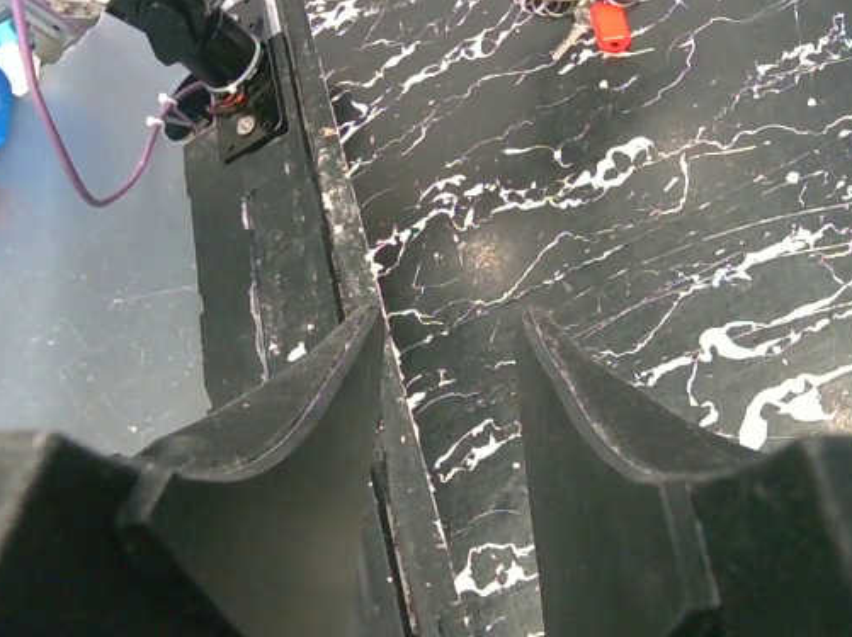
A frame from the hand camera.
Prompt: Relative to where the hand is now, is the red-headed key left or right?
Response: right

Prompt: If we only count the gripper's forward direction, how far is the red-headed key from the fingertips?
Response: 335 mm

